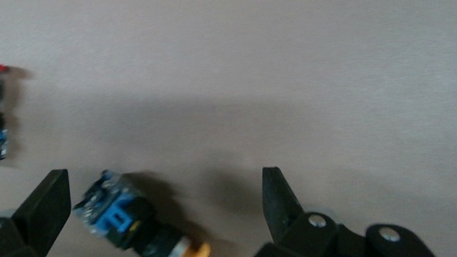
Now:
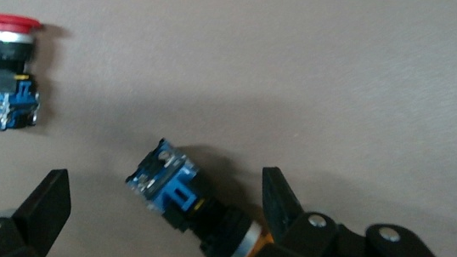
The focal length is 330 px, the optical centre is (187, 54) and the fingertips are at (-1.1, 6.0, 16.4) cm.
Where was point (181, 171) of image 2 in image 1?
[119, 198]
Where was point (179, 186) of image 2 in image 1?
[118, 211]
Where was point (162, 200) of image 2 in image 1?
[104, 224]
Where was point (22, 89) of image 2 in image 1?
out of view
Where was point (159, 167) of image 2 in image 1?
[102, 194]
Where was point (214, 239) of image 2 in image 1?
[147, 254]
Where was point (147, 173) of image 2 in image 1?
[93, 200]
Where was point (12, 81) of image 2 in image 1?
out of view
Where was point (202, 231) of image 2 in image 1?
[138, 249]
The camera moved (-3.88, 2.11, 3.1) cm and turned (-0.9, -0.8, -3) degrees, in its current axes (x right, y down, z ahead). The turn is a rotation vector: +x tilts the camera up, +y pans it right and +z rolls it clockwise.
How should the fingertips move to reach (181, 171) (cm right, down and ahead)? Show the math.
Same point in image 1: (119, 198)
Lens distortion: small
With the camera's turn undone = (119, 198) rotated by (0.9, 0.8, 3) degrees = (117, 188)
Disparity in x = 117 − 181 = -64 px
Pixels from centre = 117 − 187 = -70 px
Depth = (focal length × move right − pixels from centre × move ahead) / disparity = (330 × (-3.88) − (-70) × 3.1) / (-64) = (-1280.4 − (-217)) / (-64) = -1063.4 / (-64) = 16.6 cm
Right of the camera = (x − centre x) × depth / focal length = (181 − 187) × 16.6 / 330 = -0.3 cm
Down from the camera = (y − centre y) × depth / focal length = (171 − 54) × 16.6 / 330 = 5.9 cm
Offset = (right, down, depth) − fingertips = (-0.3, 5.9, 16.6) − (-1.1, 6.0, 16.4) = (0.8, -0.1, 0.2) cm
Is that point where the fingertips would close? yes
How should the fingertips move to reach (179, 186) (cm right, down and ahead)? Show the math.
Same point in image 1: (118, 211)
Lens distortion: small
With the camera's turn undone = (118, 211) rotated by (0.9, 0.8, 3) degrees = (115, 201)
Disparity in x = 115 − 179 = -64 px
Pixels from centre = 115 − 187 = -72 px
Depth = (focal length × move right − pixels from centre × move ahead) / disparity = (330 × (-3.88) − (-72) × 3.1) / (-64) = (-1280.4 − (-223.2)) / (-64) = -1057.2 / (-64) = 16.5 cm
Right of the camera = (x − centre x) × depth / focal length = (179 − 187) × 16.5 / 330 = -0.4 cm
Down from the camera = (y − centre y) × depth / focal length = (186 − 54) × 16.5 / 330 = 6.6 cm
Offset = (right, down, depth) − fingertips = (-0.4, 6.6, 16.5) − (-1.1, 6.0, 16.4) = (0.7, 0.6, 0.1) cm
Is that point where the fingertips would close? yes
